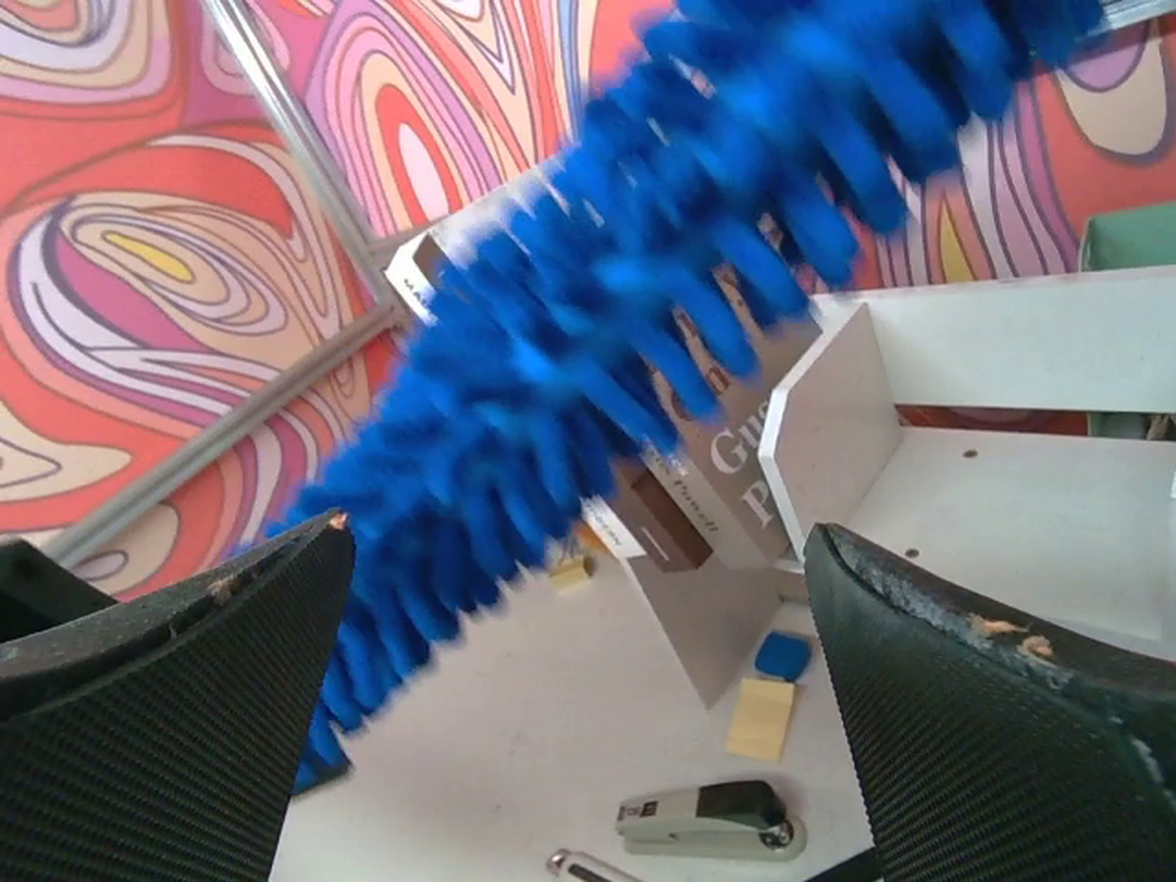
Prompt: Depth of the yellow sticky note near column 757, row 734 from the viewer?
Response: 0.656 meters.

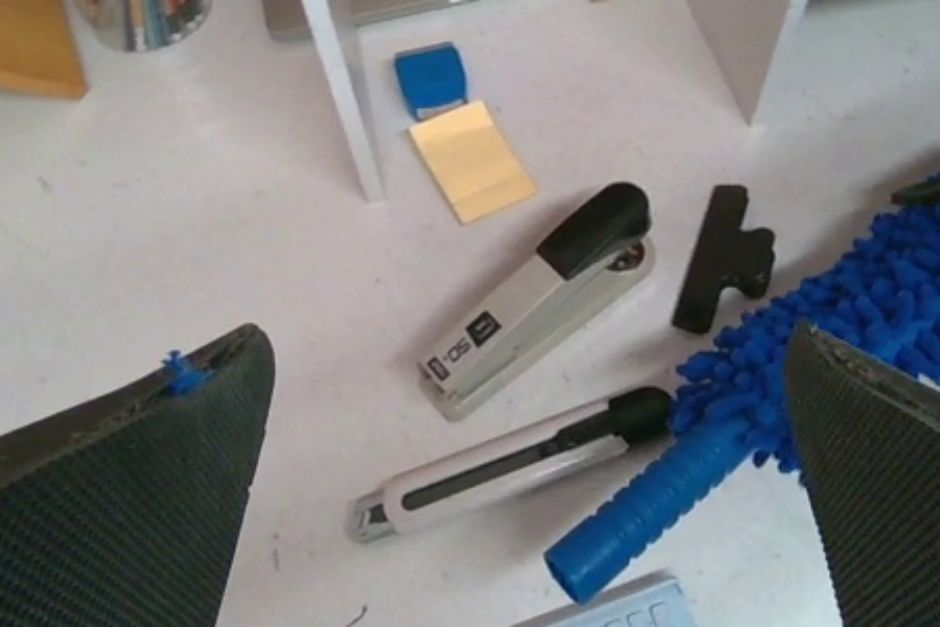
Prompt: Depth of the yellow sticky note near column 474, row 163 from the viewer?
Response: 0.503 meters.

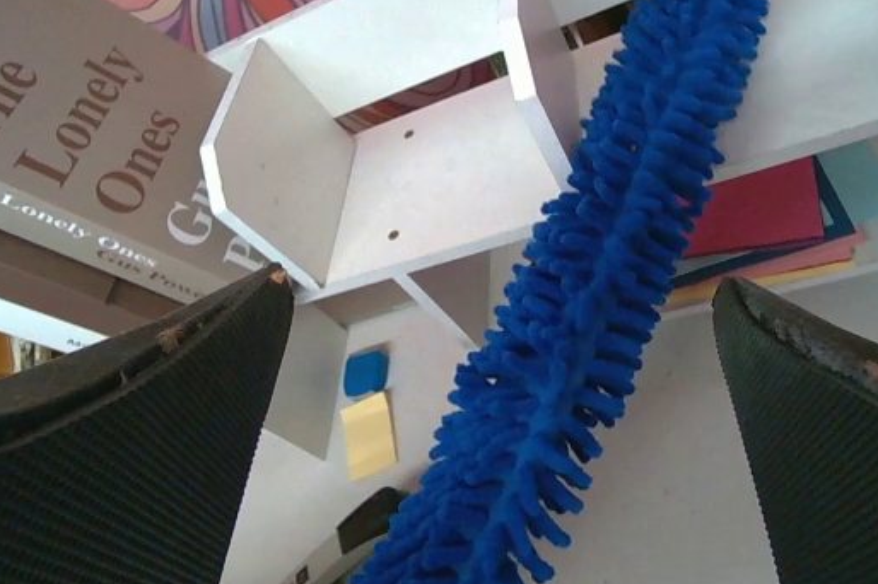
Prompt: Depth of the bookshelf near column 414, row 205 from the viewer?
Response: 0.451 meters.

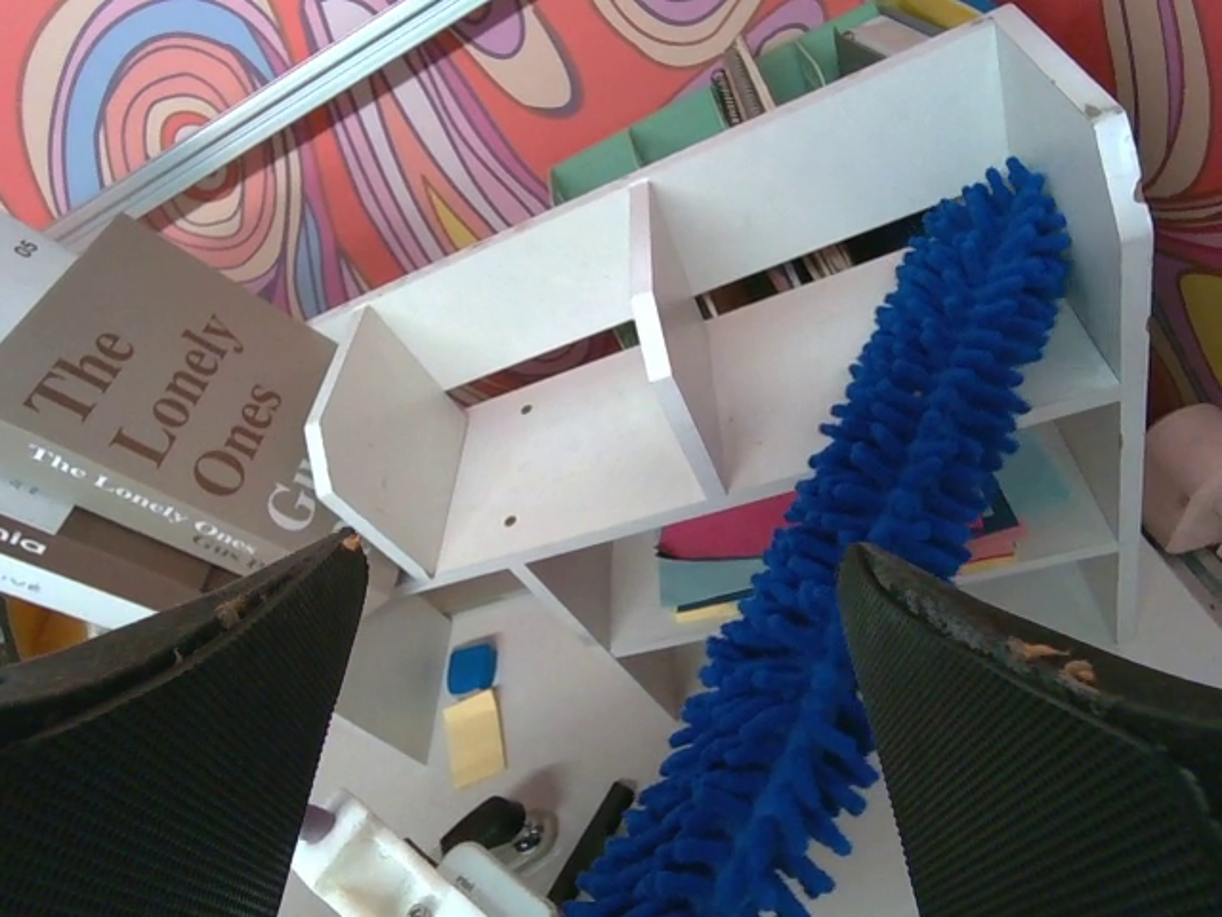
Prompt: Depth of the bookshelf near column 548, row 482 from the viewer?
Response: 0.460 meters.

